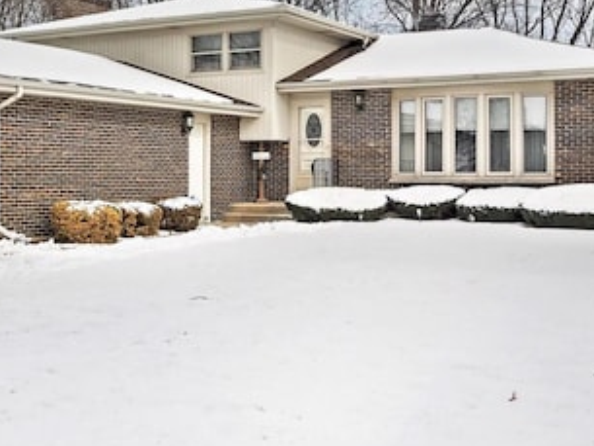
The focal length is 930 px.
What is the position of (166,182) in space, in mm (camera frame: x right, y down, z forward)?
(-2423, -758, 17090)

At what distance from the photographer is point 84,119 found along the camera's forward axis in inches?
591

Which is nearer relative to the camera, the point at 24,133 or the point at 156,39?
the point at 24,133

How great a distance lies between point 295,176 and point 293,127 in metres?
1.05

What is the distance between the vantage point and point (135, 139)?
16.2m

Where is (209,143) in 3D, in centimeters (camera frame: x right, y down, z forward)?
(-175, -160, 1845)

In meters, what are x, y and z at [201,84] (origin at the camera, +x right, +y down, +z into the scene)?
(-2.07, -2.99, 19.91)

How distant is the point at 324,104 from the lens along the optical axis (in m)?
19.6

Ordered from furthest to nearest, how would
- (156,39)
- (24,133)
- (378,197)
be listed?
(156,39) → (378,197) → (24,133)

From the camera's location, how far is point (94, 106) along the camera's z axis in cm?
1524

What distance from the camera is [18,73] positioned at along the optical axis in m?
14.0

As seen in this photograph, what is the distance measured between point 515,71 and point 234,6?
592 cm

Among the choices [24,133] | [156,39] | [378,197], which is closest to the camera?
[24,133]

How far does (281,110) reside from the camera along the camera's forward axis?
64.5 feet

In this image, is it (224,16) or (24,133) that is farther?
(224,16)

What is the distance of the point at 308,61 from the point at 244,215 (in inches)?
164

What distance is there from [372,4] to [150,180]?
748 inches

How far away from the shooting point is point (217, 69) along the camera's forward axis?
1986 cm

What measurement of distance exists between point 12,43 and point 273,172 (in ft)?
20.1

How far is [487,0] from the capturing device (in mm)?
32091

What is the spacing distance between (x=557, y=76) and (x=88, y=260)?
10.1m

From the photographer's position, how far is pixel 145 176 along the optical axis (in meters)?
16.4
